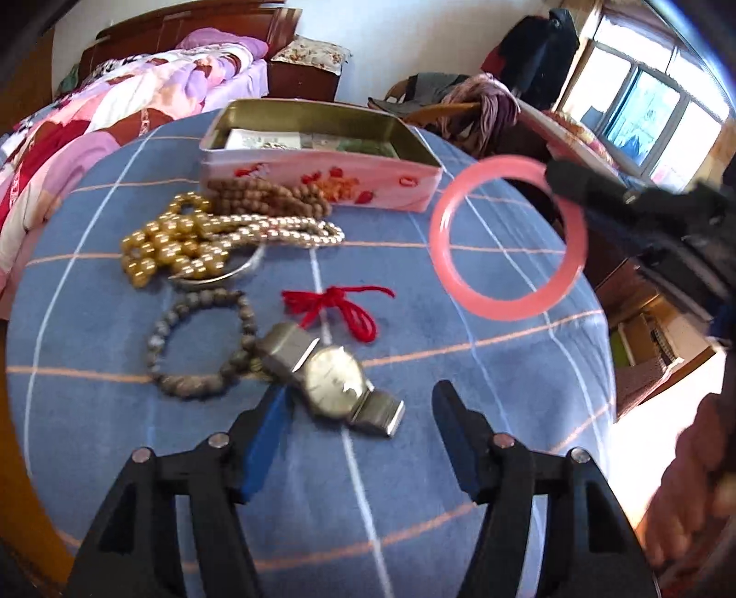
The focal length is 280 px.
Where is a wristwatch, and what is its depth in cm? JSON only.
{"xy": [336, 387], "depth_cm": 11.4}
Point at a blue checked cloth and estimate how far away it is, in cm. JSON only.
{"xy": [351, 514], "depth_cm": 9.6}
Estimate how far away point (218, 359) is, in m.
0.122
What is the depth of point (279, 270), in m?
0.162
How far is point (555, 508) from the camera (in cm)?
4.6
